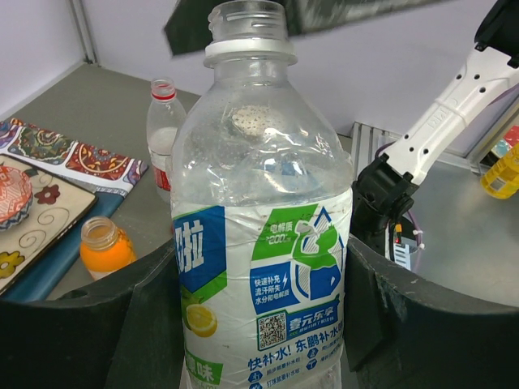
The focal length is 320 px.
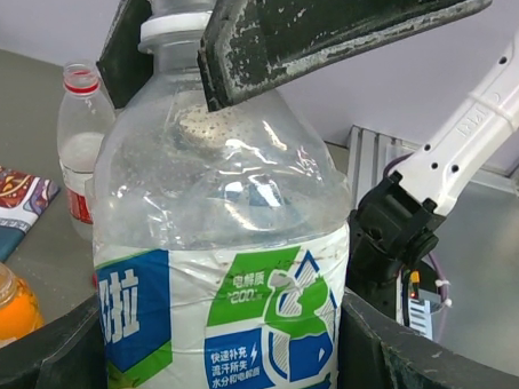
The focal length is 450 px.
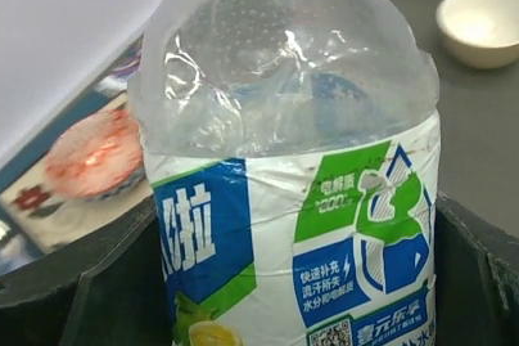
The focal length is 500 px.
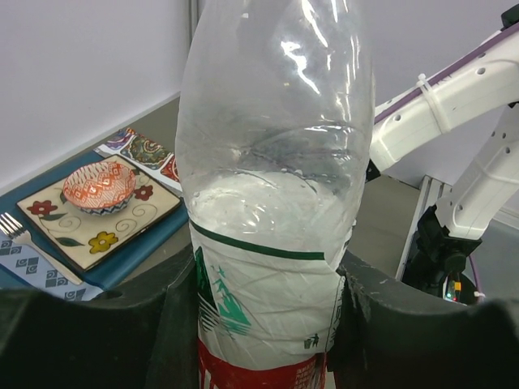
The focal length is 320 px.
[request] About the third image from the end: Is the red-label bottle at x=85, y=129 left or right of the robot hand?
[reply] left
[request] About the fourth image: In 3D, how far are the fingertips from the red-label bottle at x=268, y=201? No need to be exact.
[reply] 3 inches
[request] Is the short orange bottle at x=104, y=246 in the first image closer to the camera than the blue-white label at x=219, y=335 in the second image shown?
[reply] no
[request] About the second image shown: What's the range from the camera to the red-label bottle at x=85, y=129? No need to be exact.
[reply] 17 inches
